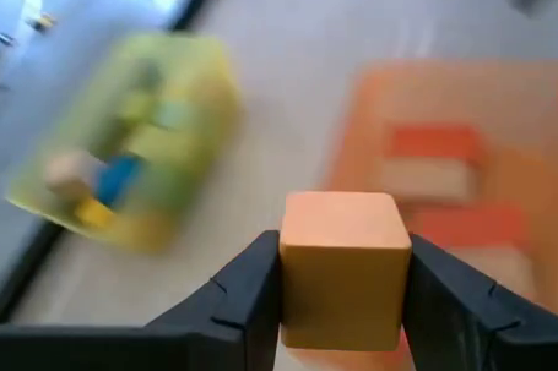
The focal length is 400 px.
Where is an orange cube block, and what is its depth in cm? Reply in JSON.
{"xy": [343, 267], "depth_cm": 8.8}
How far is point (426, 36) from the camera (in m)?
0.344
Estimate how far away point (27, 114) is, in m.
2.159
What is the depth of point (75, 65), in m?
2.255
